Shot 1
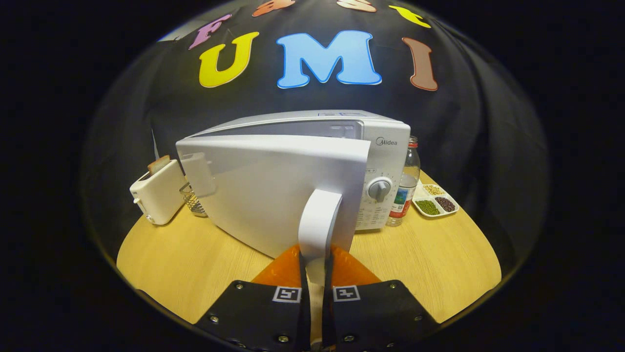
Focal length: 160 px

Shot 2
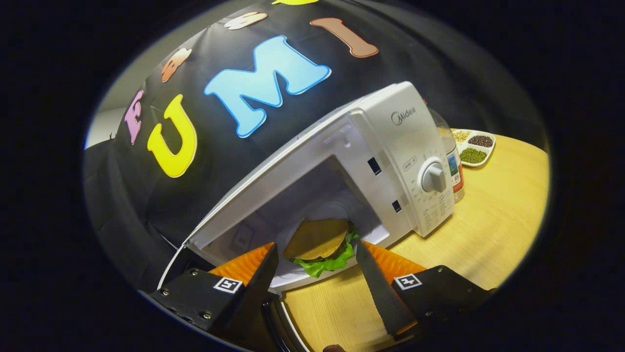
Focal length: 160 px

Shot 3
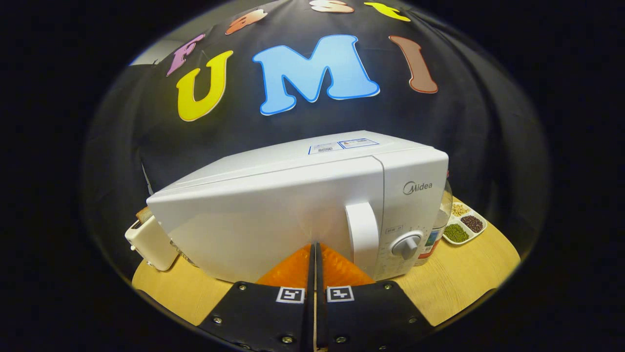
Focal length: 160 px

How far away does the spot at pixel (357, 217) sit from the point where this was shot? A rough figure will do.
Roughly 0.11 m from the viewpoint.

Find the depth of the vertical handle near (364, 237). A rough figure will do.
Approximately 0.10 m.

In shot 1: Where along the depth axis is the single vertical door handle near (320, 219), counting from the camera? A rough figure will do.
Close to 0.10 m.

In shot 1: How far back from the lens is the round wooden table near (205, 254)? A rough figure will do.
Roughly 0.25 m from the viewpoint.

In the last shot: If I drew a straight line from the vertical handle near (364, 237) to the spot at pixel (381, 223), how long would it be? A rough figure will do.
About 0.04 m, straight-line.

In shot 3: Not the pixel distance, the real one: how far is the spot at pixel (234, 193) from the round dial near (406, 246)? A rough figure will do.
The distance is about 0.18 m.

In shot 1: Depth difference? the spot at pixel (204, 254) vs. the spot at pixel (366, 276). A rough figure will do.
It's 0.17 m deeper.

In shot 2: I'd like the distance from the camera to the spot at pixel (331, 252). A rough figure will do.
That's 0.21 m.

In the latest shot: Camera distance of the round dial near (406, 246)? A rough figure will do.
About 0.14 m from the camera.

